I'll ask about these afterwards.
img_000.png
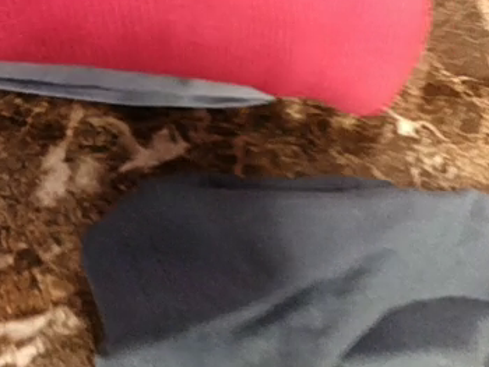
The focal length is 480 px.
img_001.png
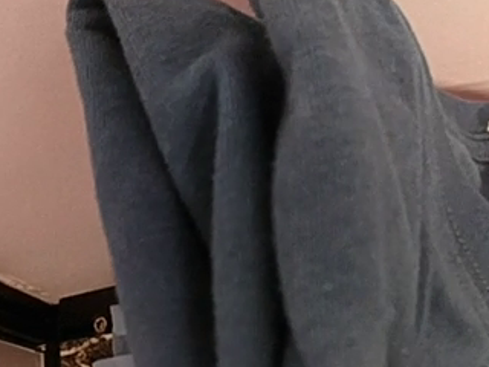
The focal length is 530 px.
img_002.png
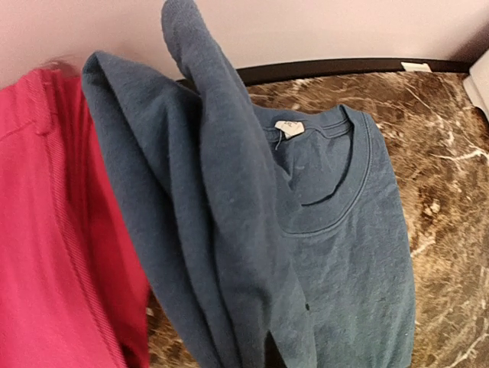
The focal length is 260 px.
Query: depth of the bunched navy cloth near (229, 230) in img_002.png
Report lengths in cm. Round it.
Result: 9 cm
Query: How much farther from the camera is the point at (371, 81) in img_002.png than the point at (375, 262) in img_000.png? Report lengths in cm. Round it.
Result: 10 cm
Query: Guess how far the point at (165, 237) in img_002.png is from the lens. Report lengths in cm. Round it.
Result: 10 cm
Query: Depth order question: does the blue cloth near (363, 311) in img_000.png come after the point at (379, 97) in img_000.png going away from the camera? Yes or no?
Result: yes
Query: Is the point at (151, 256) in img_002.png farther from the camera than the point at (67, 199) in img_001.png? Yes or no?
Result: no
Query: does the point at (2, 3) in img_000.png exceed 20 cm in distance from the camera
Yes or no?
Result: no
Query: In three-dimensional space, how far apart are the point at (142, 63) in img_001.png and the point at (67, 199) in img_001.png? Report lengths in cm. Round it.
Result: 16 cm
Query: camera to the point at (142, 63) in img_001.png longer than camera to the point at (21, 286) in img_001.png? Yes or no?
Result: no
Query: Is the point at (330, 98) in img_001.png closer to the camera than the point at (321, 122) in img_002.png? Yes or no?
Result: yes
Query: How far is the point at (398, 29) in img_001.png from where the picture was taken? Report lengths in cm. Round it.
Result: 16 cm
